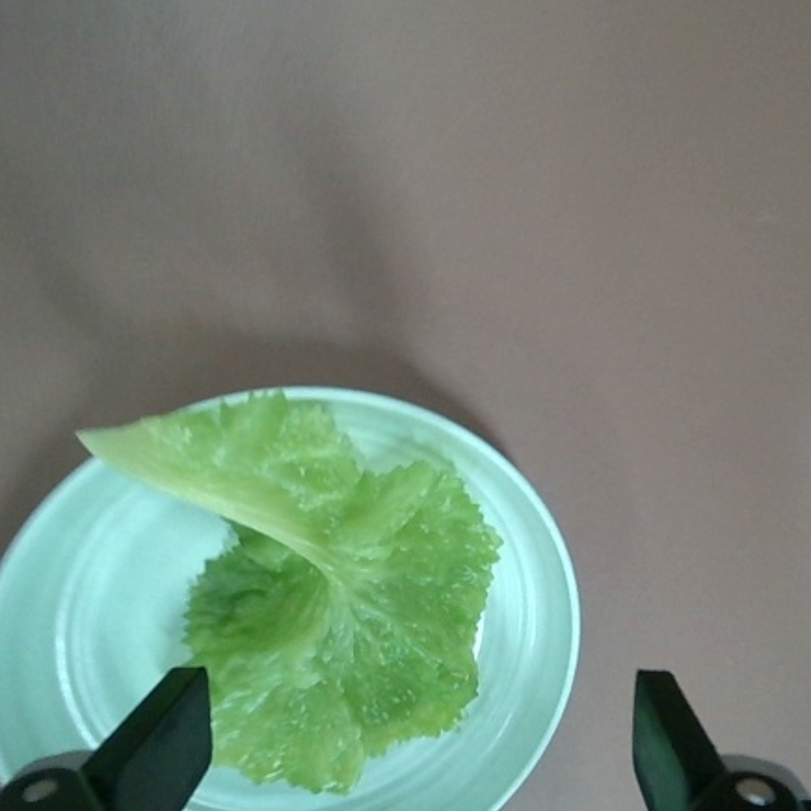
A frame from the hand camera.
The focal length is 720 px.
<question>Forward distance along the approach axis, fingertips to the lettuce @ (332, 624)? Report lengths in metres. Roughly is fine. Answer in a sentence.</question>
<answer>Measured along the approach axis, the fingertips are short of the lettuce @ (332, 624) by 0.07 metres.</answer>
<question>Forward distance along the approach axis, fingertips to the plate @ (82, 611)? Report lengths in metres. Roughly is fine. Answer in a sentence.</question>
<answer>Measured along the approach axis, the fingertips are short of the plate @ (82, 611) by 0.07 metres.</answer>
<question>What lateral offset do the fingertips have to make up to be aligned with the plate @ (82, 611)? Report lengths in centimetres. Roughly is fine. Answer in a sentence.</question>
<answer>Lining my fingers up with the plate @ (82, 611) takes a sideways move of 11 centimetres left.</answer>
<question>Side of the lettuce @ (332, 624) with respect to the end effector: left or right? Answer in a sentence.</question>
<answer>To grasp the lettuce @ (332, 624), the jaws have to slide left.</answer>
